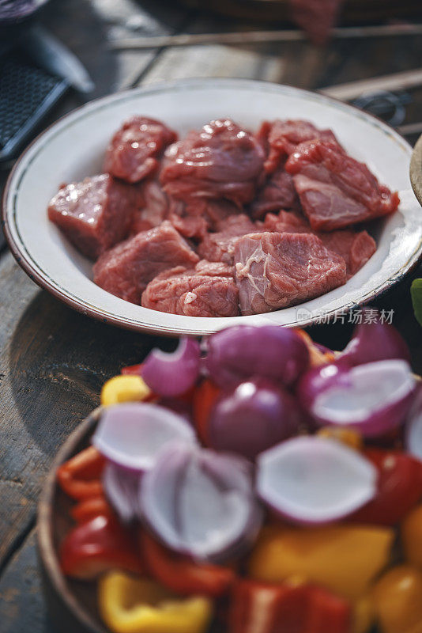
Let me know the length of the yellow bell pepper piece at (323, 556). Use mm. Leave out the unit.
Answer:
53
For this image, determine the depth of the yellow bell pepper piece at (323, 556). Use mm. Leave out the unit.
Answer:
347
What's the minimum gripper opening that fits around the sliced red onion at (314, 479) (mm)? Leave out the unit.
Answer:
45
